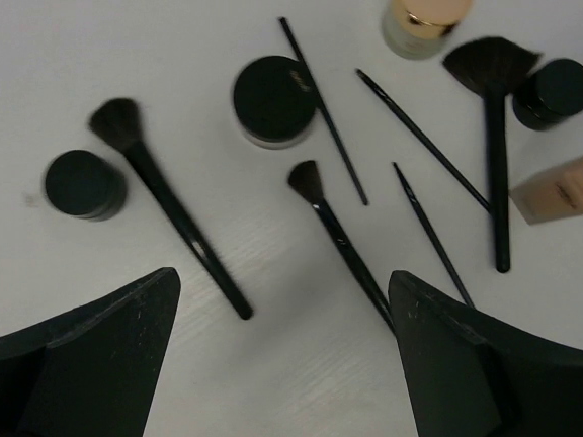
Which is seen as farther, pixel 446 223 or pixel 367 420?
pixel 446 223

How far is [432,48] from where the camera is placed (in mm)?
303

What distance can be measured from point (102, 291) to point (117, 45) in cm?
18.7

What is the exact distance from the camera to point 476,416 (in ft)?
0.249

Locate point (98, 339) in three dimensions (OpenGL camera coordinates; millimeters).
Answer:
(-45, -28, -92)

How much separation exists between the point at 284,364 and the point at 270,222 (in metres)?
0.104

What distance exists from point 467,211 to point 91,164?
0.889 feet

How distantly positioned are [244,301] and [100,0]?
0.257 metres

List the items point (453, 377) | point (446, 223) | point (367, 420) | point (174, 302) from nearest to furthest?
point (453, 377) → point (174, 302) → point (367, 420) → point (446, 223)

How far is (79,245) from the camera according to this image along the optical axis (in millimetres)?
286

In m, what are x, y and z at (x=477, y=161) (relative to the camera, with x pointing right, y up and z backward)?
(0.145, 0.044, -0.306)

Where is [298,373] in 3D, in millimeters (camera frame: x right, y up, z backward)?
(5, -111, -279)

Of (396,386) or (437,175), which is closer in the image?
(396,386)

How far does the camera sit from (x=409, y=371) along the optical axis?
0.402 ft

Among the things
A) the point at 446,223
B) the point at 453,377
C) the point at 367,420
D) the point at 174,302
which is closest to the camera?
the point at 453,377

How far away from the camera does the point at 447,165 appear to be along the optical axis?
302mm

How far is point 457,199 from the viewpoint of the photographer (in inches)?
11.86

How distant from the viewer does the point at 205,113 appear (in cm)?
30.3

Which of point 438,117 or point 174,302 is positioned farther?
point 438,117

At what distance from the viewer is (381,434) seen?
0.903ft

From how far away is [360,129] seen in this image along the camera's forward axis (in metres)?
0.306

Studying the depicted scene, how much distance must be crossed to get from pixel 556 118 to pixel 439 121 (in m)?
0.083

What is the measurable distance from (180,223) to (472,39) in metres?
0.272
